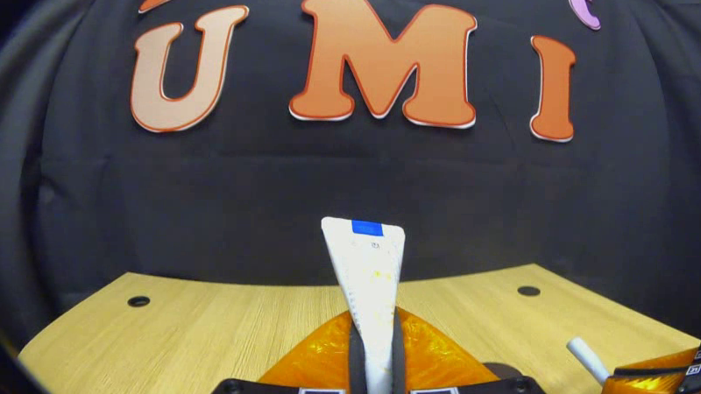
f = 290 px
Comparing how far the spot at [474, 201] and the spot at [270, 50] are from the camera, the farther is the spot at [474, 201].
From the lens, the spot at [528, 94] is about 54.1cm away.
From the viewpoint of this photo, the spot at [553, 33] is 49.2cm away.
The z-distance from the camera to the spot at [185, 181] is 56.0cm.
The spot at [165, 207] appears at a camera distance of 57.1cm.
Looking through the camera, the spot at [586, 70] is about 51.7cm away.
The 3D distance between the spot at [553, 33] and the spot at [165, 207] comes to 114.3cm.
